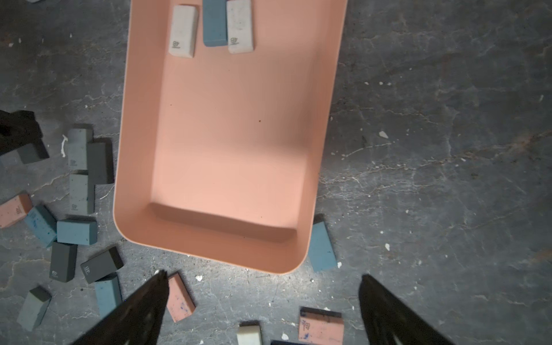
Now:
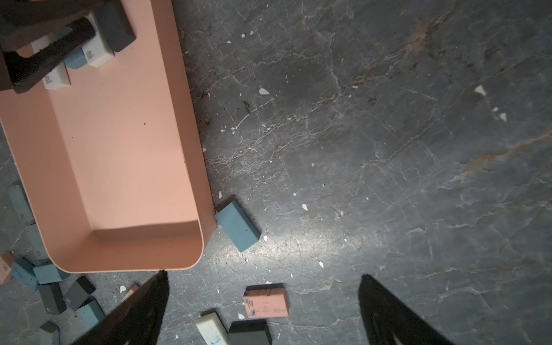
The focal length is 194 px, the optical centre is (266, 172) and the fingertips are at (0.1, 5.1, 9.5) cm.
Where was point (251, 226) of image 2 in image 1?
[333, 250]
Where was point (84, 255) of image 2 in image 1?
[140, 225]
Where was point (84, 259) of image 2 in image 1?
[140, 229]
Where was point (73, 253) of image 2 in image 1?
[132, 220]
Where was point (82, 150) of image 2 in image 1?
[177, 121]
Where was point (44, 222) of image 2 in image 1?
[122, 179]
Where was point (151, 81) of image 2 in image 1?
[281, 87]
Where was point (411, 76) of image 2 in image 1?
[510, 168]
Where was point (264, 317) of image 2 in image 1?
[315, 344]
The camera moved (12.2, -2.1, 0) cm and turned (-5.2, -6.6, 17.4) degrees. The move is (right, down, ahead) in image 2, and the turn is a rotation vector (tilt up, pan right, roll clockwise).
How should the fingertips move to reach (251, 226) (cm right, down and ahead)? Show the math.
In image 1: (333, 250)
Lens distortion: small
Without the rotation = (333, 250) rotated by (5.2, 6.6, -17.4) degrees = (375, 207)
Shift in x = 375 − 251 = 124 px
Pixels from centre = 375 − 266 = 109 px
Depth = (focal length × move right − pixels from centre × move ahead) / shift = (194 × 12.2 − 109 × 0) / 124 = (2366.8 − 0) / 124 = 2366.8 / 124 = 19.1 cm
Right of the camera ≈ -1.5 cm
Down from the camera ≈ 5.0 cm
Offset = (right, down, depth) − fingertips = (-1.5, 5.0, 19.1) − (0.1, 5.1, 9.5) = (-1.6, -0.1, 9.6) cm
If I closed now, would that point be between the fingertips? no
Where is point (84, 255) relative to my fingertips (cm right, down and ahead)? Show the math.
In image 1: (140, 225)
Lens distortion: small
Without the rotation = (140, 225) rotated by (5.2, 6.6, -17.4) degrees = (189, 233)
Shift in x = 189 − 84 = 105 px
Pixels from centre = 189 − 266 = -77 px
Depth = (focal length × move right − pixels from centre × move ahead) / shift = (194 × 12.2 − (-77) × 0) / 105 = (2366.8 − 0) / 105 = 2366.8 / 105 = 22.5 cm
Right of the camera ≈ -21.2 cm
Down from the camera ≈ 9.0 cm
Offset = (right, down, depth) − fingertips = (-21.2, 9.0, 22.5) − (0.1, 5.1, 9.5) = (-21.3, 3.9, 13.0) cm
If I closed now, would that point be between the fingertips? no
